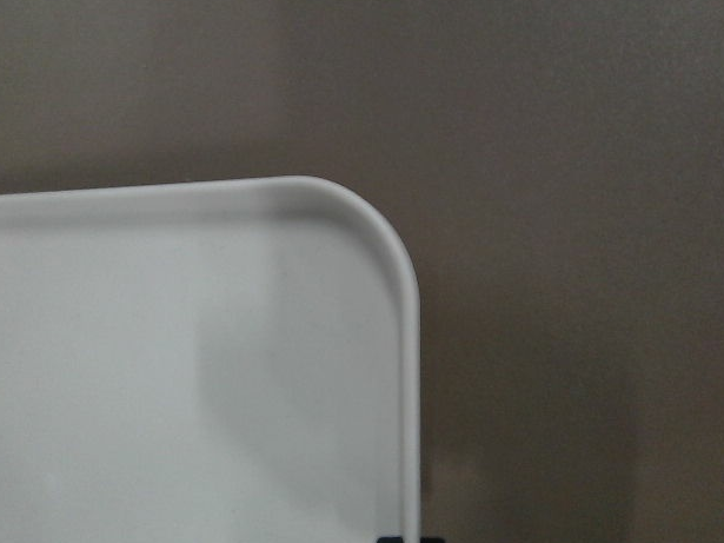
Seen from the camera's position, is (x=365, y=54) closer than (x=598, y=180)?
No

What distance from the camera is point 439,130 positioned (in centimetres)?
18.3

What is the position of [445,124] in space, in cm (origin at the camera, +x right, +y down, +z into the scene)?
(2.8, -4.9, 18.3)

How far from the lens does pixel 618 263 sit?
6.52 inches

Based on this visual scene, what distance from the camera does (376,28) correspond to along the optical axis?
0.190m

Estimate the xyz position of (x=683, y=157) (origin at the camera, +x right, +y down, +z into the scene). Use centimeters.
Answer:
(9.5, -3.4, 16.0)

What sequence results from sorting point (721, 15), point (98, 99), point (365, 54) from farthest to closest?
point (98, 99), point (365, 54), point (721, 15)

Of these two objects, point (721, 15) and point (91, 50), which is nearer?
point (721, 15)

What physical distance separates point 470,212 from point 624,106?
0.056m

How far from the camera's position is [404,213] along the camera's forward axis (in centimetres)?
18.7

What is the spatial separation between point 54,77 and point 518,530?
25.7cm

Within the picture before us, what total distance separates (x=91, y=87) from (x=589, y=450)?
236 millimetres

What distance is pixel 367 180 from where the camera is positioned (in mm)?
192

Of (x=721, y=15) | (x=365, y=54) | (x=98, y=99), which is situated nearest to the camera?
(x=721, y=15)

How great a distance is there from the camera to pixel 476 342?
0.179 metres

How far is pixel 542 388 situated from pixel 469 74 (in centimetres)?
10.4

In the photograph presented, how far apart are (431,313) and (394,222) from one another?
3.4 cm

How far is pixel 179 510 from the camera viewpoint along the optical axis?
7.76 inches

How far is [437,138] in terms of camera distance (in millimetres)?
183

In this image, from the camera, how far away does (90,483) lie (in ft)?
0.683

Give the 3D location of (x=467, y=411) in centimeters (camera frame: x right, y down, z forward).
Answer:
(3.5, 4.6, 18.0)

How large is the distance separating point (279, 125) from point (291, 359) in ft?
0.283

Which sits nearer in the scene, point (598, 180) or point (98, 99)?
point (598, 180)
